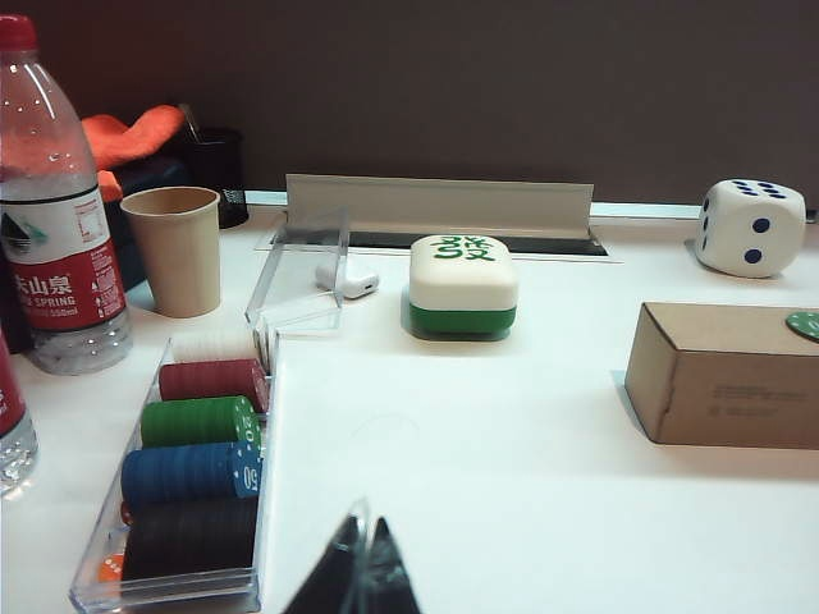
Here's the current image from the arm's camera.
<question>Operator question: is the box seen at (721, 374) to the gripper's left in this view? True or false?</question>
<answer>false</answer>
<question>Robot, how far forward along the gripper's pointing direction is the box seen at (721, 374) from your fingertips? In millimeters, please. Leave out the unit.</question>
<answer>217</answer>
